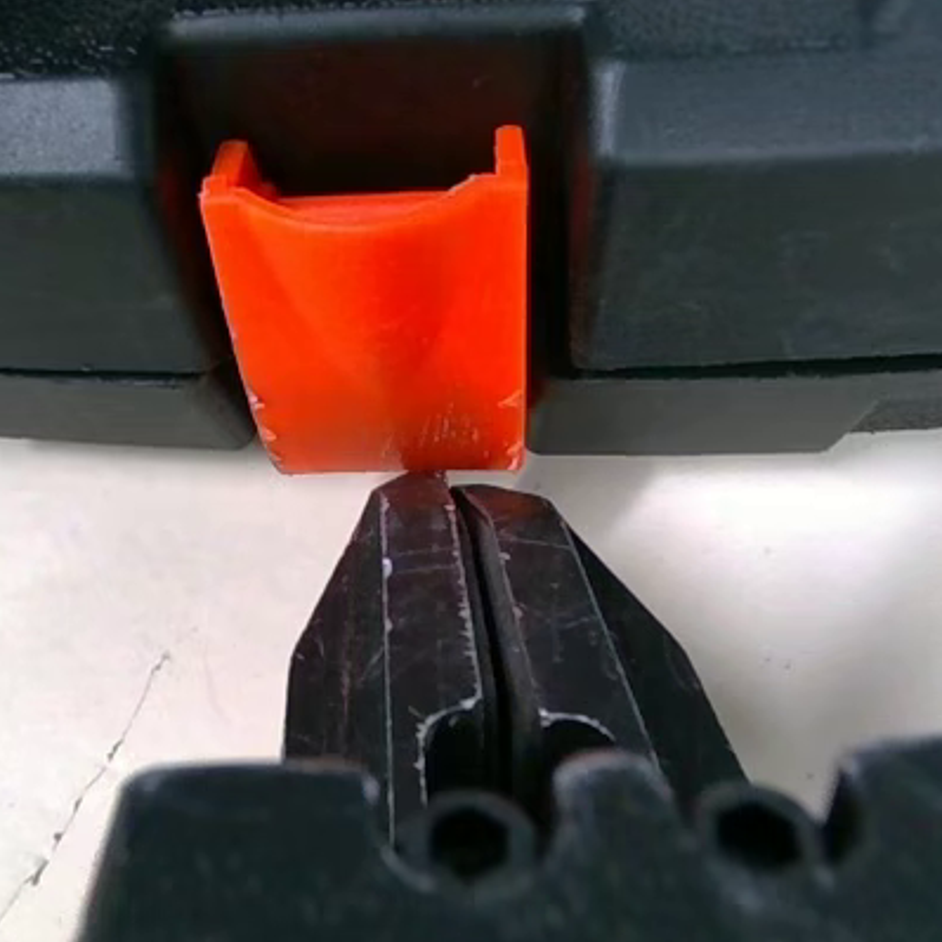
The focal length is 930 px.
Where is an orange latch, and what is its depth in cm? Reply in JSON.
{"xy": [376, 305], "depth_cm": 7.6}
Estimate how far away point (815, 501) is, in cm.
10.9
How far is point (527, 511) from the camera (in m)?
0.094
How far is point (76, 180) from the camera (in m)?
0.065
